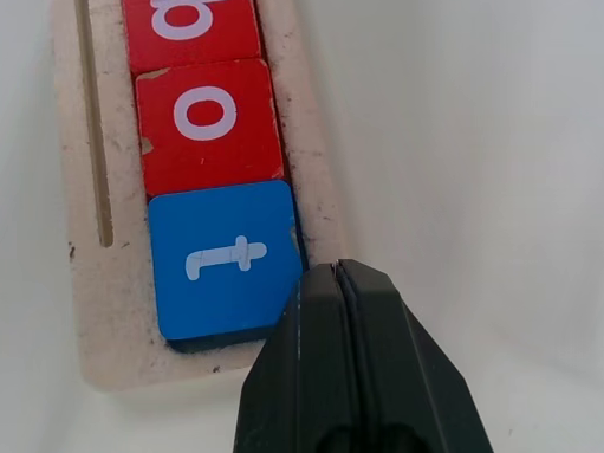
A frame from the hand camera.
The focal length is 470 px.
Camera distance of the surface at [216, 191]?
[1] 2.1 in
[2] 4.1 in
[2] 4.1 in
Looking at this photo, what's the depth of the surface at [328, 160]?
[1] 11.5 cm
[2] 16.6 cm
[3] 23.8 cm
[1] 11.5 cm
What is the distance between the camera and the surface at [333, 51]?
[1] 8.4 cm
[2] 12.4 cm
[2] 12.4 cm
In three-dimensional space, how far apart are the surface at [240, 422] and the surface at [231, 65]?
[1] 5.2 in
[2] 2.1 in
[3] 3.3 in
[3] 3.3 in
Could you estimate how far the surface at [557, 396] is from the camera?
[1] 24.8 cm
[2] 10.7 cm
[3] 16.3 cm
[2] 10.7 cm
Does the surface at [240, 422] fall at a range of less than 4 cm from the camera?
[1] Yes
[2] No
[2] No
